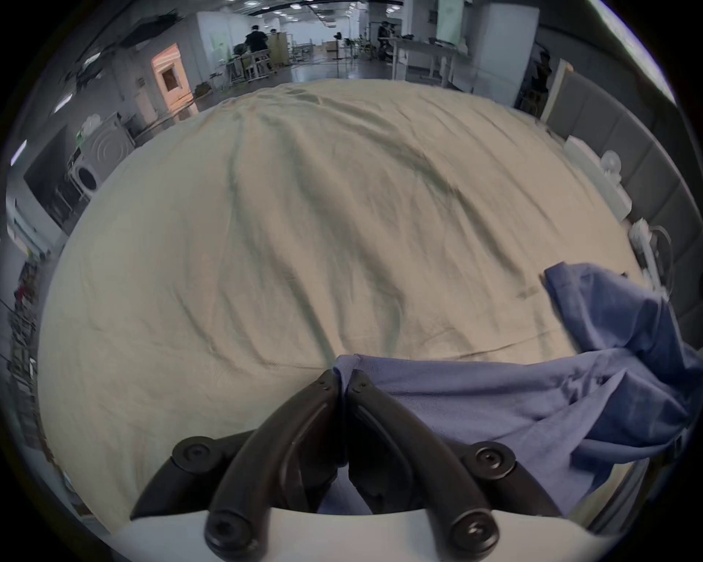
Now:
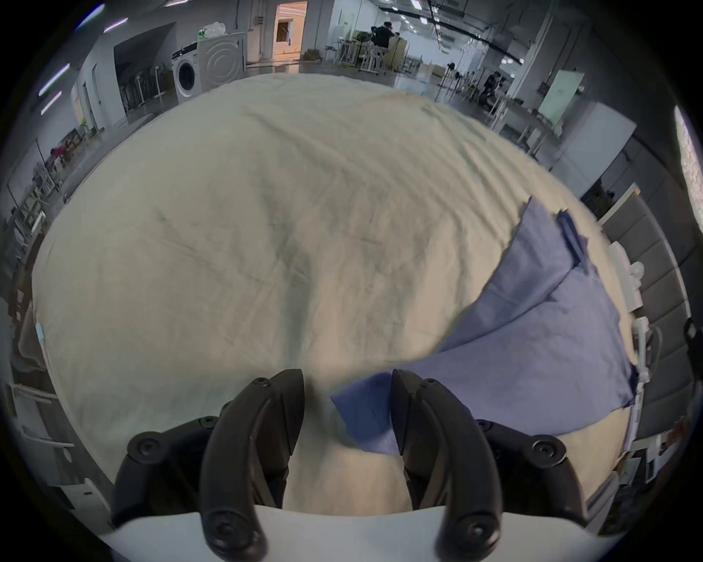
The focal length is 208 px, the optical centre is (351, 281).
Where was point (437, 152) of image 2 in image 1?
[175, 206]
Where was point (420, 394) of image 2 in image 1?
on the gripper
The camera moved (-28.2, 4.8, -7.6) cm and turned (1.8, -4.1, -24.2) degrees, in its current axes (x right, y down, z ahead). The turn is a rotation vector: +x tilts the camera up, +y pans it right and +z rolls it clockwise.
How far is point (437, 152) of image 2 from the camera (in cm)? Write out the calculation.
Same point in image 1: (175, 206)
Lens distortion: too large to triangulate
Depth ~ 27.3 cm
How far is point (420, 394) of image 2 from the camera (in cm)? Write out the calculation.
Same point in image 1: it moves with the camera, so can't triangulate
Depth ~ 7.9 cm
